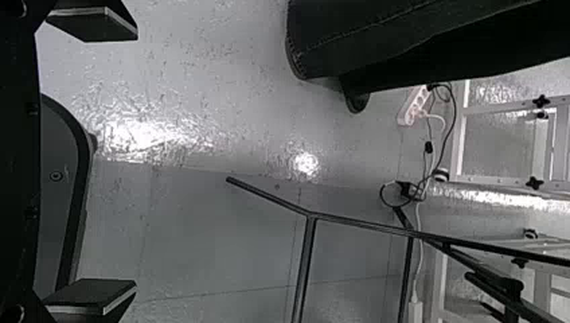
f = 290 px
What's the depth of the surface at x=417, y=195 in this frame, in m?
1.110 m
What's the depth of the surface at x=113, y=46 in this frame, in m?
0.601 m
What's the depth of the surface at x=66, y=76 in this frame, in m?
0.563 m
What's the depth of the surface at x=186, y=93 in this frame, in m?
0.679 m
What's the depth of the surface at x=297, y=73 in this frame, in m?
0.825 m
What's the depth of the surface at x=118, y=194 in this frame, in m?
0.612 m
